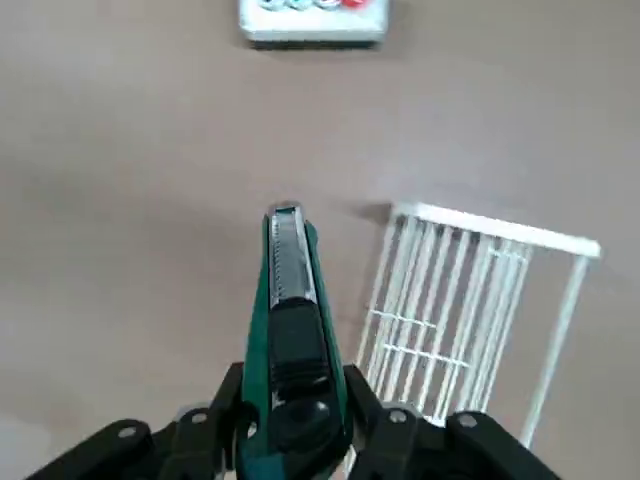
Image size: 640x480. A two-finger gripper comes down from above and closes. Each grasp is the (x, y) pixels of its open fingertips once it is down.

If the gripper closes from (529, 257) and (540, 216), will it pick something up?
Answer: Yes

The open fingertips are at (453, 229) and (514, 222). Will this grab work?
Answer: No

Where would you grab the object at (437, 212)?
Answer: [[500, 247], [509, 213]]

